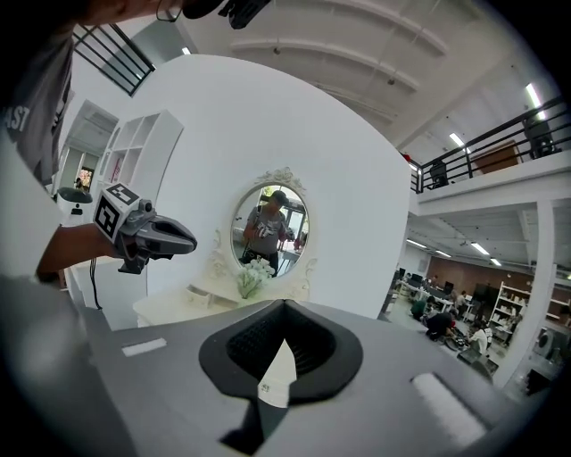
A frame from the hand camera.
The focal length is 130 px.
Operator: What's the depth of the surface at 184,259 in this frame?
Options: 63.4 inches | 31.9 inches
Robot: 31.9 inches
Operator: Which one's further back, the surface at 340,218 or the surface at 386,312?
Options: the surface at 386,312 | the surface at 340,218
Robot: the surface at 386,312
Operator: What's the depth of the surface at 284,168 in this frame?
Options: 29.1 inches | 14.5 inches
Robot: 29.1 inches
